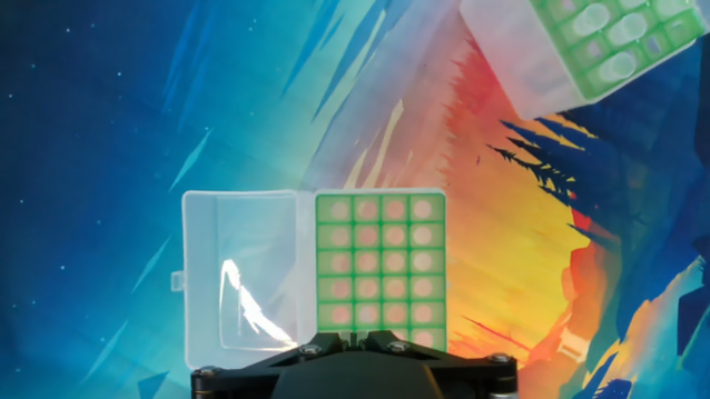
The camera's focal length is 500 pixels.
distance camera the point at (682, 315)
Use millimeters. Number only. 463
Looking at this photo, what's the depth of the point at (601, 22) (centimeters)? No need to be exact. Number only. 31
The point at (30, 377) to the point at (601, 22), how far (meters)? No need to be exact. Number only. 0.54
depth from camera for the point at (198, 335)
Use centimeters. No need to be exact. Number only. 45
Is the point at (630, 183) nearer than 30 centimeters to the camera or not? no
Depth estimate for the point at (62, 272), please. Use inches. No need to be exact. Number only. 18
